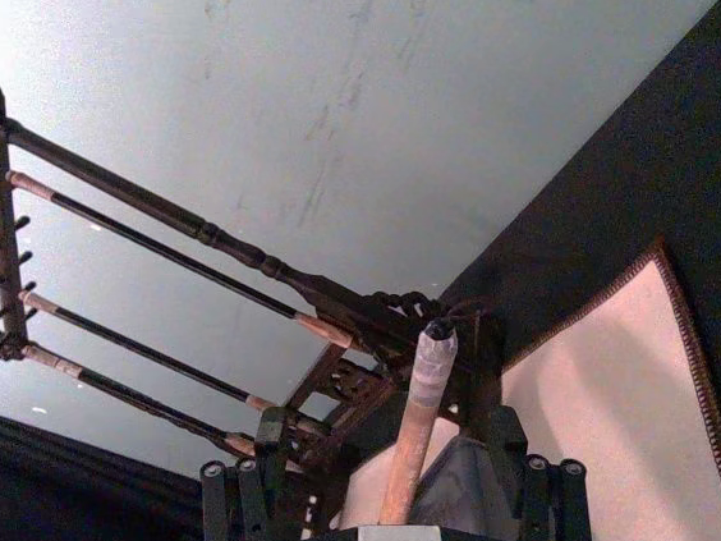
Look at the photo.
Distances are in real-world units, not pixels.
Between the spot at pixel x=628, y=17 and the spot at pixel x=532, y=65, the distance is 0.062 m.
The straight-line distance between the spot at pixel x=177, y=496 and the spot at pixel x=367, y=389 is 0.874 m.
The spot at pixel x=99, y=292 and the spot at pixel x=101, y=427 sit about 0.457 m from each other.
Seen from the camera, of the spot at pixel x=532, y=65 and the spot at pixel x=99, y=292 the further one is the spot at pixel x=99, y=292.
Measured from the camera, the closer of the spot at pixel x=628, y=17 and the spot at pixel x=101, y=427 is the spot at pixel x=628, y=17.
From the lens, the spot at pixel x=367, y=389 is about 0.364 m away.
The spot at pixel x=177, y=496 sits 1.048 m from the camera.
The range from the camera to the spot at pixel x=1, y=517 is 0.948 m.
